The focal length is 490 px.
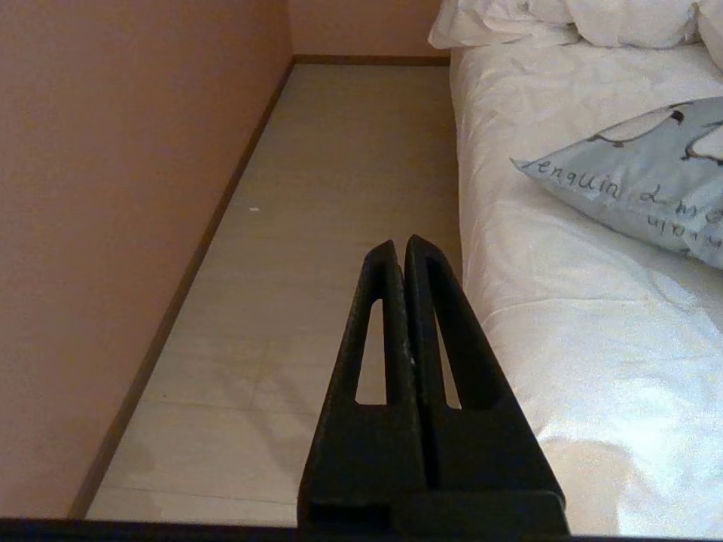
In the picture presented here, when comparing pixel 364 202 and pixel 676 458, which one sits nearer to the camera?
pixel 676 458

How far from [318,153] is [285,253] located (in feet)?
1.679

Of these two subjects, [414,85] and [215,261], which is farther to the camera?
[414,85]

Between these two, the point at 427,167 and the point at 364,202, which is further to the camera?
the point at 427,167

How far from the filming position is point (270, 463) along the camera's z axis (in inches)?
39.95

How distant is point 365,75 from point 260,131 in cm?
61.4

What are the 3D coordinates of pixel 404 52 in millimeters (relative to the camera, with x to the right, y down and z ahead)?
(202, -1039, 2343)

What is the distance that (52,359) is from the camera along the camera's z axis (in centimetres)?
82.8

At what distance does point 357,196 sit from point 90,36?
885 mm

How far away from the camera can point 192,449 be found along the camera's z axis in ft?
3.392

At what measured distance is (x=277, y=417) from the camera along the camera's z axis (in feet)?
3.555

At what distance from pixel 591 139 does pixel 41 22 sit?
32.84 inches

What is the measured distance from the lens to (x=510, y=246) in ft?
2.144

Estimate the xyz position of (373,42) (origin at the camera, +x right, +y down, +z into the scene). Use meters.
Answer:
(0.058, -1.072, 2.314)

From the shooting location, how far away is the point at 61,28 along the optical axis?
2.658ft

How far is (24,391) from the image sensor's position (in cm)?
77.0

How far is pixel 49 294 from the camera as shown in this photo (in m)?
0.811

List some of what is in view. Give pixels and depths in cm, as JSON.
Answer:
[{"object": "plain wall", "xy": [25, 225], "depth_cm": 75.1}]
